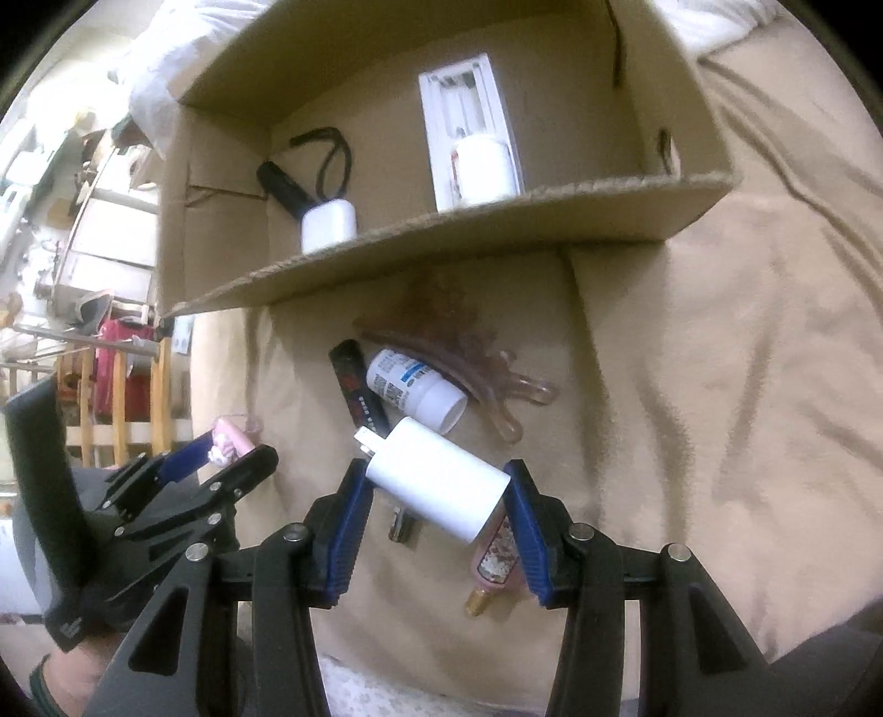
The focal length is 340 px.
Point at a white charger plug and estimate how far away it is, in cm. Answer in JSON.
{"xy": [435, 480], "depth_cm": 10.1}
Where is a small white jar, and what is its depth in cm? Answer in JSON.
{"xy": [486, 165], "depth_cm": 11.9}
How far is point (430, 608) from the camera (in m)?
0.160
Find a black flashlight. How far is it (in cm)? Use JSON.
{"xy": [281, 187], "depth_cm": 20.6}
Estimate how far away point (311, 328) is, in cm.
21.3
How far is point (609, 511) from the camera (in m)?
0.126
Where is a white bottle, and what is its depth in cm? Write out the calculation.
Pixel: (414, 386)
Edges: (370, 363), (459, 419)
Size in the image = √((459 - 370)² + (419 - 363)²) = 105 px
Real size ≈ 5.1 cm
Distance from the camera = focal length · real size / size in the image = 340 · 5.1 / 105 = 16.5 cm
